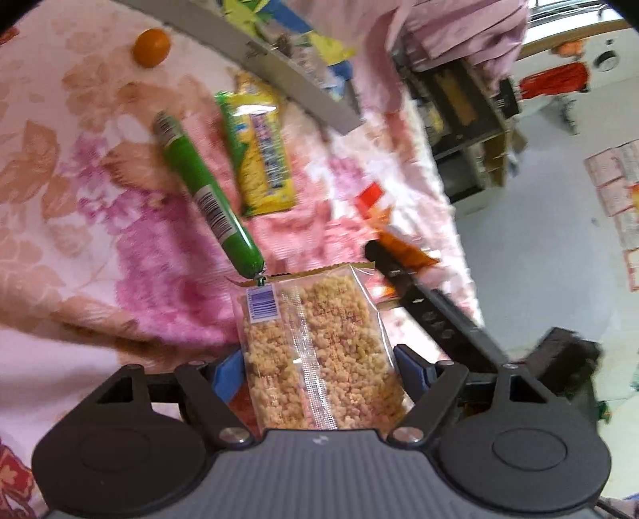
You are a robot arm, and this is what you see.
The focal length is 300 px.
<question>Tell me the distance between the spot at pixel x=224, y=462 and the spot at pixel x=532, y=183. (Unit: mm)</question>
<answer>2091 millimetres</answer>
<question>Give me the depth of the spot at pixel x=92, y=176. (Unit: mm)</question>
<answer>123 millimetres</answer>
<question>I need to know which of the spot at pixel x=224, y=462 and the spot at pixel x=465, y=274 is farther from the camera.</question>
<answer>The spot at pixel x=465, y=274</answer>
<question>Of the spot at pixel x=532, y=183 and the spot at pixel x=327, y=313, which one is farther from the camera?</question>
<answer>The spot at pixel x=532, y=183</answer>
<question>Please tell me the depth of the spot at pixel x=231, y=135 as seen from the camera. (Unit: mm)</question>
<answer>203 millimetres</answer>
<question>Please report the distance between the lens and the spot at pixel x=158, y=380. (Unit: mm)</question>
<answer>82 millimetres</answer>
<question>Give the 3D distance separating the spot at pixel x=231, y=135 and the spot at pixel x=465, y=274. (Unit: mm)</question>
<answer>471 millimetres</answer>
